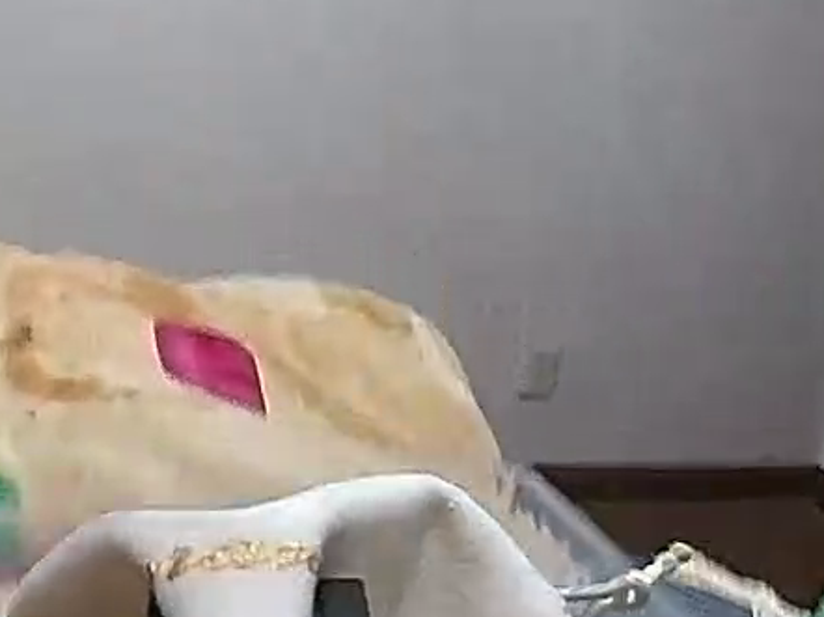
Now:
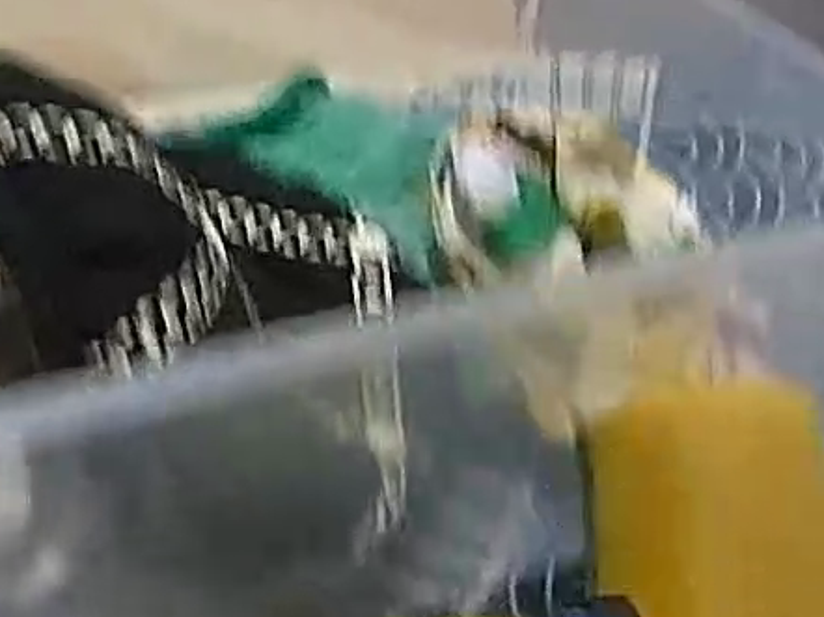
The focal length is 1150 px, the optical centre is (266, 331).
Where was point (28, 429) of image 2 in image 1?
out of view
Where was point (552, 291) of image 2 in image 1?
out of view
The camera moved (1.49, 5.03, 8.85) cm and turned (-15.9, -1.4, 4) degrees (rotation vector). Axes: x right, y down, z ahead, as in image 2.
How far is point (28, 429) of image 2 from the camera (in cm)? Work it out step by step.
In image 1: out of view, so can't triangulate
Estimated depth ≈ 12.7 cm
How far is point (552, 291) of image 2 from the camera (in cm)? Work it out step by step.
In image 1: out of view, so can't triangulate
Estimated depth ≈ 15.5 cm
